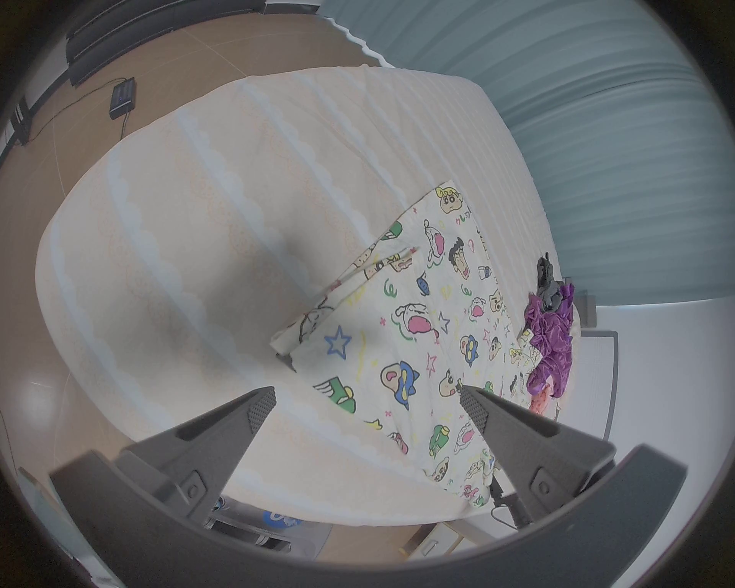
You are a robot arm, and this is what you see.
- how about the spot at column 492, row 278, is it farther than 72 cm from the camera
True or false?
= False.
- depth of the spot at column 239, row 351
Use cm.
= 12.5
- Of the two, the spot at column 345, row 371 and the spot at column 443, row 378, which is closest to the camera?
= spot at column 345, row 371
